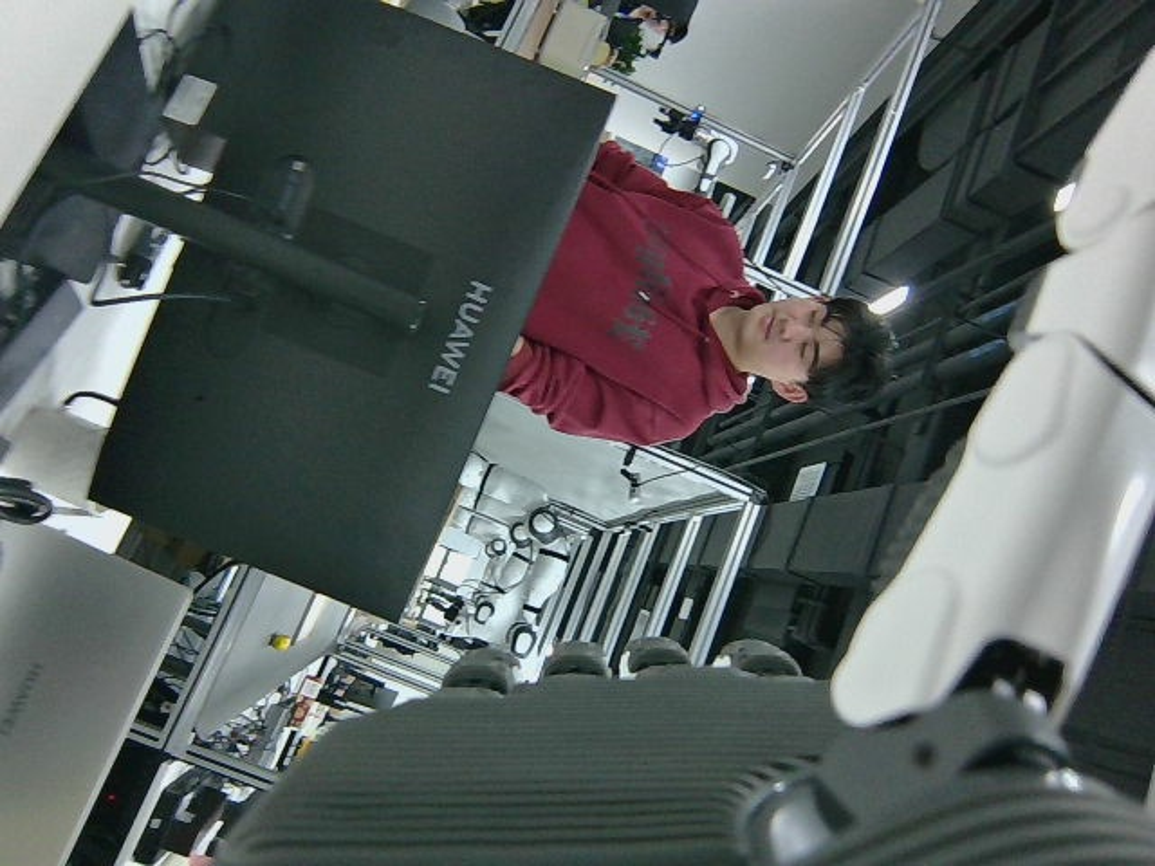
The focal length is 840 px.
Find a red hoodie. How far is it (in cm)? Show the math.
Location: (623, 361)
Endpoints: (602, 437), (703, 199)
Size in the image = sqrt((703 - 602)^2 + (437 - 199)^2) = 259 px
Actual size ≈ 48.5 cm
Distance from the camera = focal length * actual size / size in the image = 840 * 48.5 / 259 = 157.3 cm
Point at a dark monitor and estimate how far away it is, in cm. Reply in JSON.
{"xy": [295, 432], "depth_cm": 76.2}
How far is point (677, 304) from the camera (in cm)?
153.2
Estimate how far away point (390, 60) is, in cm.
77.5
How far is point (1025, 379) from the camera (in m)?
0.11
